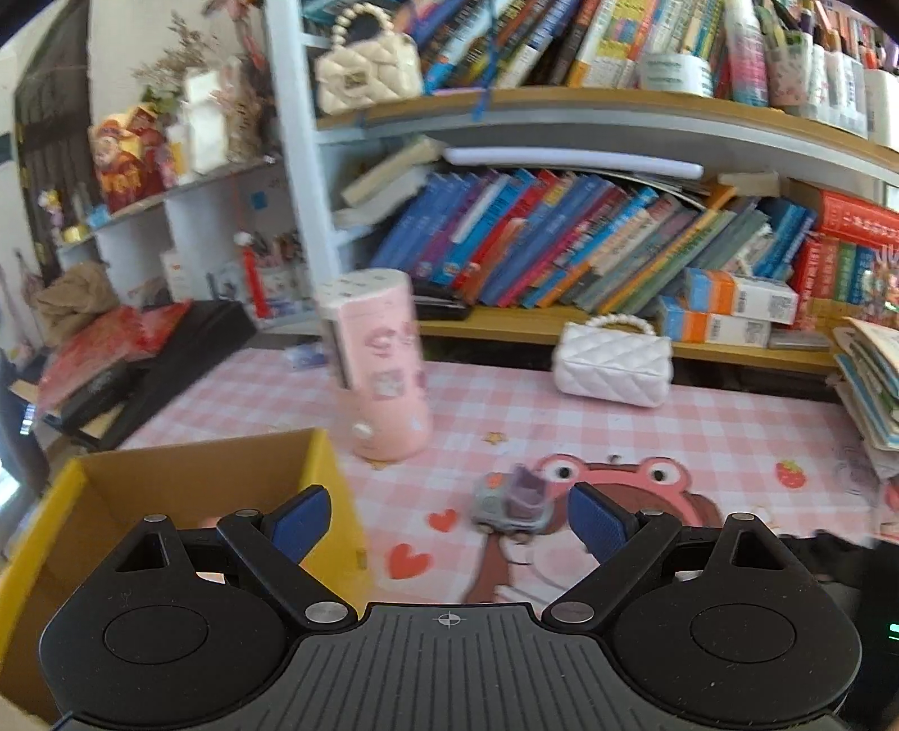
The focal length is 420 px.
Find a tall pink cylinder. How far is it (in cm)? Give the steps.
Pixel: (382, 366)
Endpoints: (334, 372), (422, 358)
Size in the image = sqrt((422 - 334)^2 + (372 - 358)^2) = 89 px
Actual size ≈ 7.8 cm
Distance from the camera = focal length * actual size / size in the image = 420 * 7.8 / 89 = 36.8 cm
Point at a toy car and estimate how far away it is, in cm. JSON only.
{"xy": [512, 501], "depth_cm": 28.5}
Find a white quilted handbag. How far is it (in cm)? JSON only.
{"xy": [613, 360], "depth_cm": 40.2}
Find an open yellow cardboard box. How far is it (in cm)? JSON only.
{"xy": [332, 467], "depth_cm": 24.7}
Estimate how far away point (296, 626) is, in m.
0.057
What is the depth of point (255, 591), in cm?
6.8
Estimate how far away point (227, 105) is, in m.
0.407
